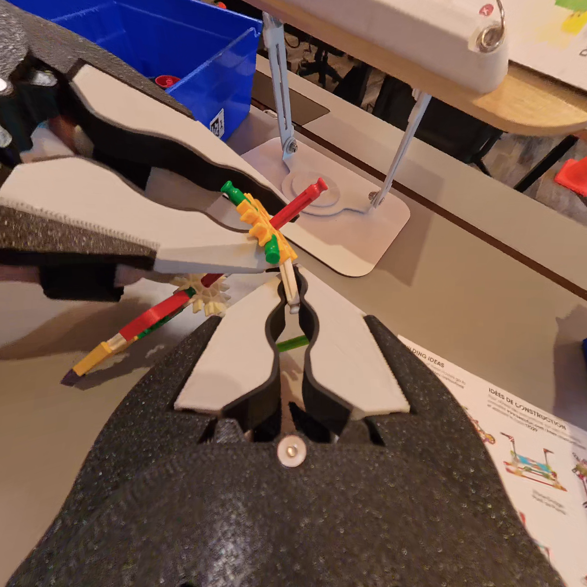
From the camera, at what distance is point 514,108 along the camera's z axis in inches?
5.33

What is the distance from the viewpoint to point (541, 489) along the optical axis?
0.560 feet

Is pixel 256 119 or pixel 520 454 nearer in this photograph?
pixel 520 454

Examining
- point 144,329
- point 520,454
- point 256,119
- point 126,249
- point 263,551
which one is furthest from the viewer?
point 256,119

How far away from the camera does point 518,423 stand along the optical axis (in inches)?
7.79

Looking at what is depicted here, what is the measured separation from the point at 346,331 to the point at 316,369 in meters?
0.020

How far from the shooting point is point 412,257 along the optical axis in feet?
0.946

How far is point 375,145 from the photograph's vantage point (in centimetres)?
41.0

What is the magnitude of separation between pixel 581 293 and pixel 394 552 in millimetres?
434

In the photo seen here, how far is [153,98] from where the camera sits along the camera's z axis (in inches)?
4.14

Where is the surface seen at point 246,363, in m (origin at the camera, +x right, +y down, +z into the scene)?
(-0.014, 0.021, 0.075)

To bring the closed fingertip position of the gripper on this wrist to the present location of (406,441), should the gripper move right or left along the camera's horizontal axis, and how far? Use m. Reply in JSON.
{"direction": "right", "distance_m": 0.026}

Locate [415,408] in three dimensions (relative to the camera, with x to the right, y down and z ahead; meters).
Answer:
(0.032, 0.030, 0.064)

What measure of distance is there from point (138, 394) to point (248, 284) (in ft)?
0.563

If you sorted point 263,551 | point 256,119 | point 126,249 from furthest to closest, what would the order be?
point 256,119 → point 126,249 → point 263,551

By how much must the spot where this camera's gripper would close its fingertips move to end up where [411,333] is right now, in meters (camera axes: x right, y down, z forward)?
(0.112, 0.053, 0.082)

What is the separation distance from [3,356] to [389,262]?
337mm

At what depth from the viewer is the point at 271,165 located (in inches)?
12.98

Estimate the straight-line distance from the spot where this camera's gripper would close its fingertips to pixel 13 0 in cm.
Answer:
40.3

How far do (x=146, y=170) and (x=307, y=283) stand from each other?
0.092m

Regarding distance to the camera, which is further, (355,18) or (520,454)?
(520,454)

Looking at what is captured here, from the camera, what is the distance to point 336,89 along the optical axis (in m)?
1.798

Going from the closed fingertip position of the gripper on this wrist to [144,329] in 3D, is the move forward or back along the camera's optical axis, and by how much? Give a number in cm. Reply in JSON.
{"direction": "back", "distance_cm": 4.0}

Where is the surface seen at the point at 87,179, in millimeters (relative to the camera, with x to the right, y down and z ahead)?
(-68, -37, 81)

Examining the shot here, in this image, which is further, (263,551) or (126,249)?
(126,249)

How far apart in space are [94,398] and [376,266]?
0.269 m

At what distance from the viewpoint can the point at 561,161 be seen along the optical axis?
2.535 meters
